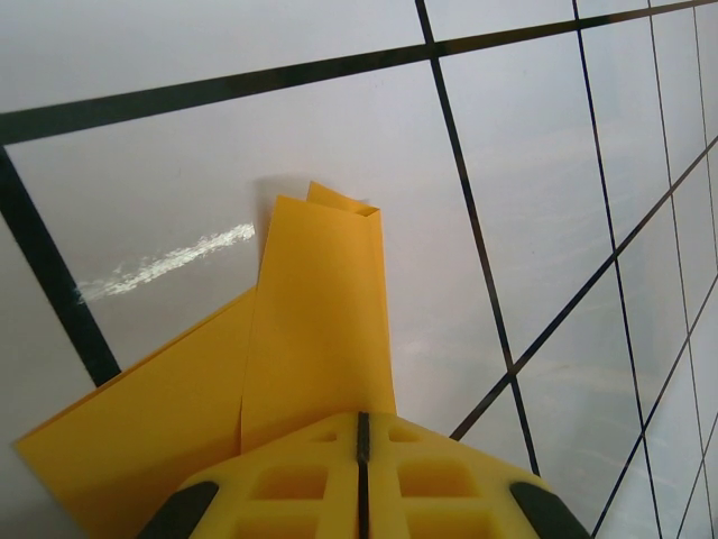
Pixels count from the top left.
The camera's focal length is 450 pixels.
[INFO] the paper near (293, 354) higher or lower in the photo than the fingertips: Higher
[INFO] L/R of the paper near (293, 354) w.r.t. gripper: Left
